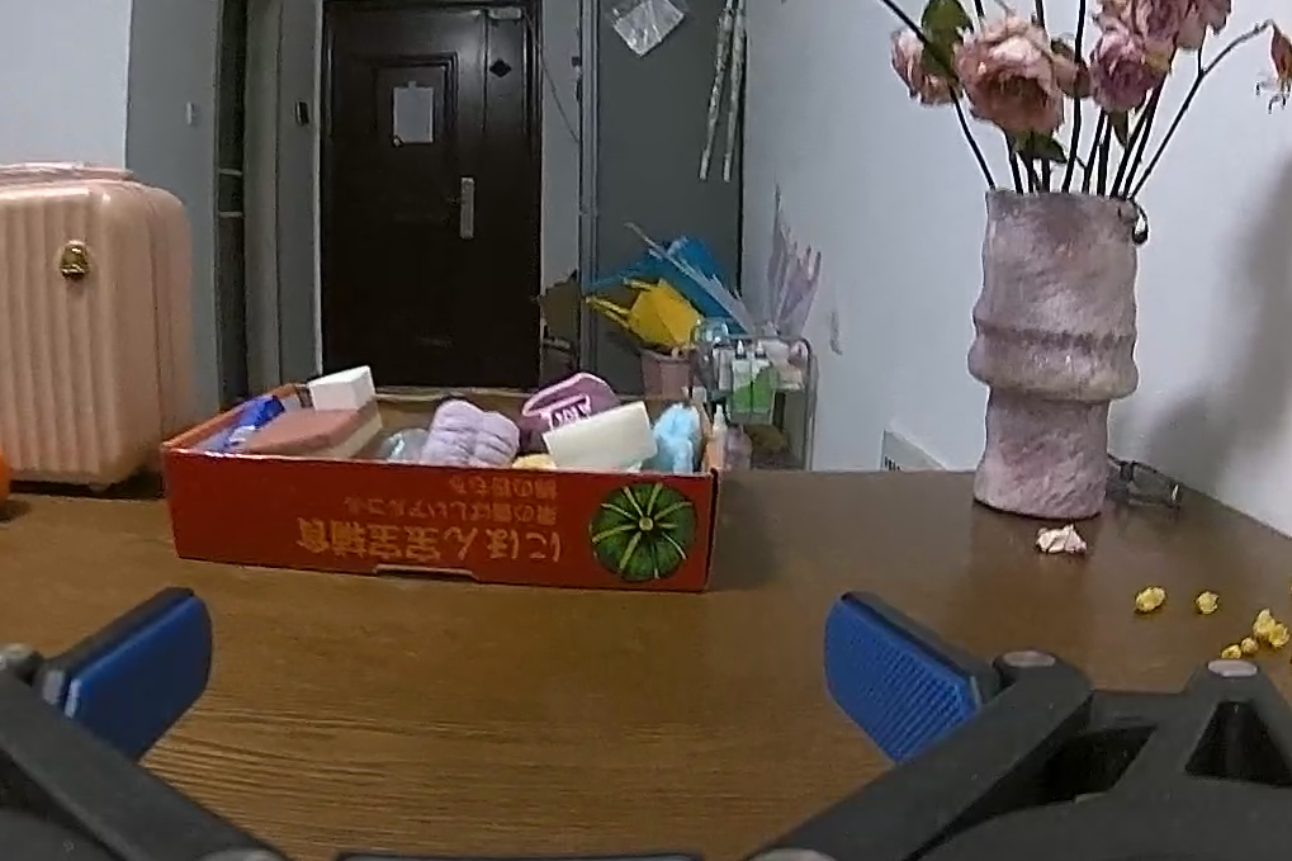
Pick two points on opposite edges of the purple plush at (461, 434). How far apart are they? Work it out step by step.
Real span ≈ 5.6 cm
Edges: (428, 430), (519, 441)
Span in the image = sqrt((519 - 428)^2 + (441 - 430)^2) = 92 px
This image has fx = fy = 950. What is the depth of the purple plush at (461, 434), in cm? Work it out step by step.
Distance from the camera = focal length * real span / span in the image = 950 * 5.6 / 92 = 57.8 cm
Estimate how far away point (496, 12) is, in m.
4.713
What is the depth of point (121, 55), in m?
2.674
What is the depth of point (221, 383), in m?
3.853
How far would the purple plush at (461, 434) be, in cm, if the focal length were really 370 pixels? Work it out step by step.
Distance from the camera = focal length * real span / span in the image = 370 * 5.6 / 92 = 22.5 cm
